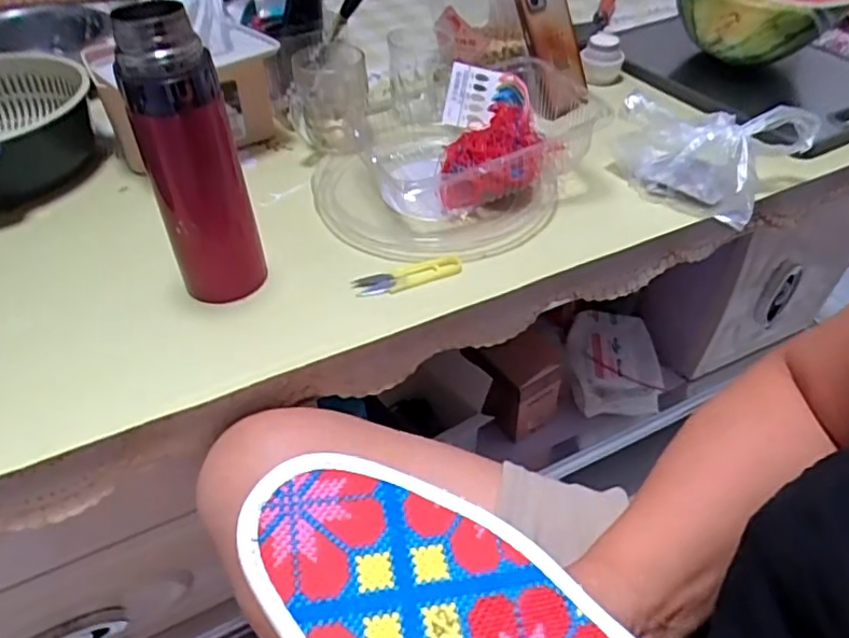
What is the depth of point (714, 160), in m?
0.582
